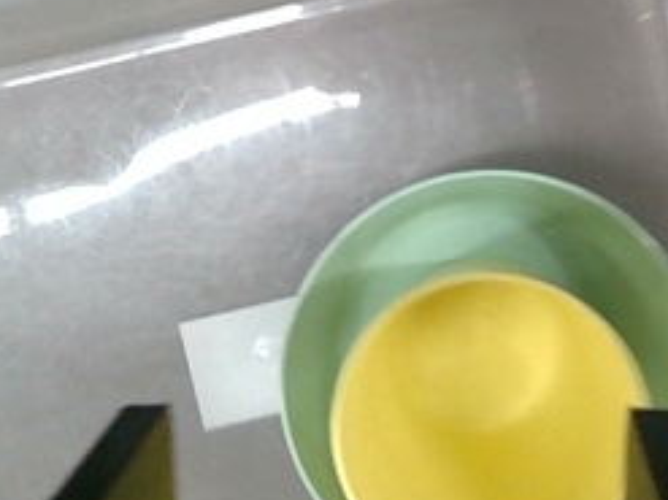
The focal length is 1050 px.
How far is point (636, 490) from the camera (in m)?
0.14
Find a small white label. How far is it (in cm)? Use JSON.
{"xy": [233, 350], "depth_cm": 33.3}
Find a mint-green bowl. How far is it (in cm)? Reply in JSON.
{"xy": [528, 222], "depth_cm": 30.3}
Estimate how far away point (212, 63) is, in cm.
33.0
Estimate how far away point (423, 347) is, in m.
0.29
